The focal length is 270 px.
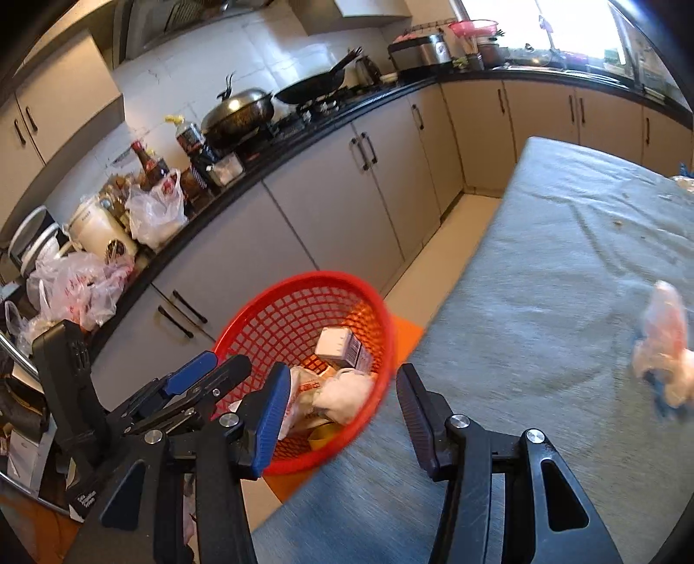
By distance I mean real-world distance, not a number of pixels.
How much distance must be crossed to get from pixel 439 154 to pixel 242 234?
108.1 centimetres

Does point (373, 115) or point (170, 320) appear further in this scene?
point (373, 115)

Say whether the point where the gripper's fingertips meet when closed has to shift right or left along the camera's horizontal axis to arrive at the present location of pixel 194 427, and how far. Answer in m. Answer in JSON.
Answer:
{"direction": "left", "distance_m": 0.080}

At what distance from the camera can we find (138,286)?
0.491 meters

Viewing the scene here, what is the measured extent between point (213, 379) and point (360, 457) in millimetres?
108

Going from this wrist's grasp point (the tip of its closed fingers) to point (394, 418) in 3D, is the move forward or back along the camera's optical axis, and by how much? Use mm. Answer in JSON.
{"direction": "forward", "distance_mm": 28}

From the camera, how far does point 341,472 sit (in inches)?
5.71

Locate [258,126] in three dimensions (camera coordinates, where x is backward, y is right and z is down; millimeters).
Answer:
(-772, -298, -617)

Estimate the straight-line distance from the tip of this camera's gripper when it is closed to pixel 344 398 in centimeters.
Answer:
13.4

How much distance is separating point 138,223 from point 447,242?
4.311 ft

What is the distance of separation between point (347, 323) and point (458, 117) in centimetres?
142.3

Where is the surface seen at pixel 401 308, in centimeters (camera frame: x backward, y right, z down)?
(-112.5, 25.6, 3.9)

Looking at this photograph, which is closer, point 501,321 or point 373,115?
point 501,321

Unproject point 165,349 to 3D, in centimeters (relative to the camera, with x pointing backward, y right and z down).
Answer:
(-58.3, -46.9, 13.2)

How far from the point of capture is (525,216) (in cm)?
22.0

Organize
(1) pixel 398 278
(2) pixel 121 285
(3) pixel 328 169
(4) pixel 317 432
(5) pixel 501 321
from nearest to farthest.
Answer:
(5) pixel 501 321, (4) pixel 317 432, (2) pixel 121 285, (3) pixel 328 169, (1) pixel 398 278

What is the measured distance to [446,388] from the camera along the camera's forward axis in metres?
0.156

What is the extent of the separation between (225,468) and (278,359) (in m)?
0.289

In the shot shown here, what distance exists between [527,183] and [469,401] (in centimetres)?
28.3

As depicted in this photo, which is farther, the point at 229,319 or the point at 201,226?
the point at 229,319

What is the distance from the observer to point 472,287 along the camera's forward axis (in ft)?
0.647

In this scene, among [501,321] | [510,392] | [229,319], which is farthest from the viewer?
[229,319]

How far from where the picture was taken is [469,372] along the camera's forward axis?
0.511ft

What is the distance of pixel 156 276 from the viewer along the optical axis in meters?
0.523

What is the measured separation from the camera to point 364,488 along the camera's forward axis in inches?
5.23

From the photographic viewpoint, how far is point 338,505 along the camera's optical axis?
130 mm

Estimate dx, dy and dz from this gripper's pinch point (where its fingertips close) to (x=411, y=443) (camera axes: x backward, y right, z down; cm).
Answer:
(-1.3, 4.1, 5.2)
